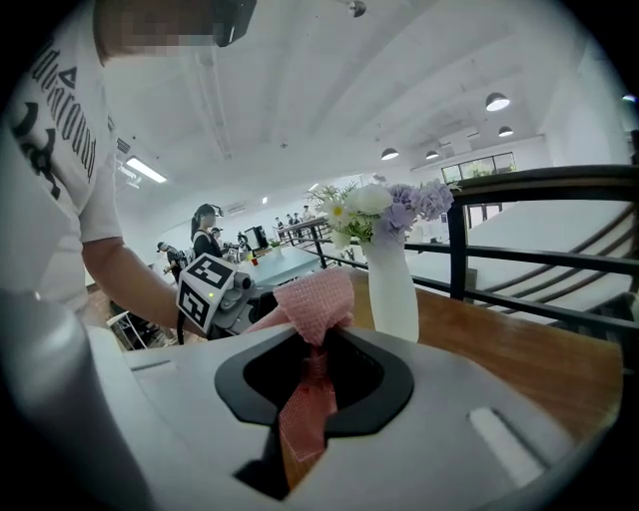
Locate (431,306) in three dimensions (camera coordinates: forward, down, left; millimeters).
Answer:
(364, 166, -326)

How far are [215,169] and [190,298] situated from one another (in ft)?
15.567

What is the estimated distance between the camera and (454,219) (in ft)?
1.410

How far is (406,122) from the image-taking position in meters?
3.661

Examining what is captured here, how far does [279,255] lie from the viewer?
168.9 cm

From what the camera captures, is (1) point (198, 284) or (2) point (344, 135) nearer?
(1) point (198, 284)

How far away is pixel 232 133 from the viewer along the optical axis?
2.651 meters

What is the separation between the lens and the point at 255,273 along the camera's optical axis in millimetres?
1198

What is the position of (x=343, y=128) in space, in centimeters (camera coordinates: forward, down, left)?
(389.4, -375.6, -76.1)

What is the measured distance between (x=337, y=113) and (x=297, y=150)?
5.221ft

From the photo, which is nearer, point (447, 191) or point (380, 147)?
point (447, 191)

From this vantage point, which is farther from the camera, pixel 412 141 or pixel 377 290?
pixel 412 141

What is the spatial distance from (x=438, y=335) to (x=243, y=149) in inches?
194.79

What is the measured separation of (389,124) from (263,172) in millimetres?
4344

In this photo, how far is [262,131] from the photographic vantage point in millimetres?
3053

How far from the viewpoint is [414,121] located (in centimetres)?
356.1

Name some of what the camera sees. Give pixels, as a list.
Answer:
- pink cloth (315, 300)

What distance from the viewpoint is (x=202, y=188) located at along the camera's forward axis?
11.070ft
